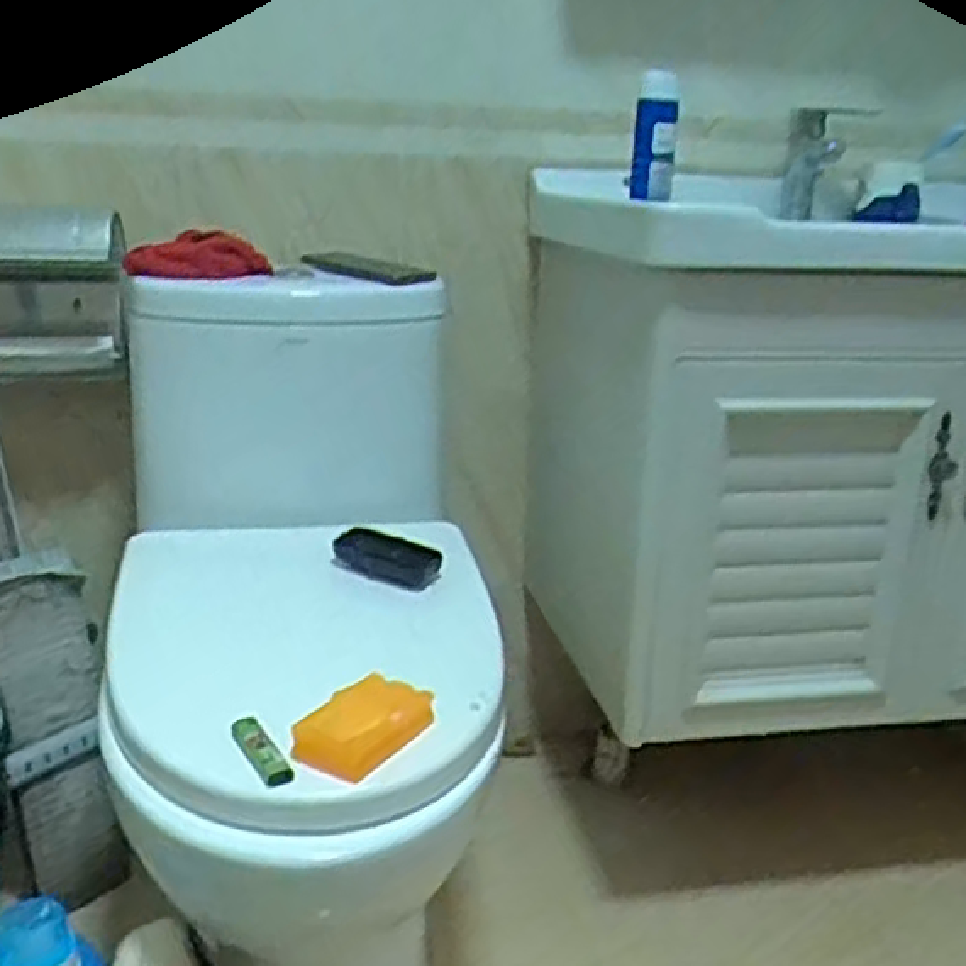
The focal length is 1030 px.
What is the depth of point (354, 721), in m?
0.755
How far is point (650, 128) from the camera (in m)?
1.111
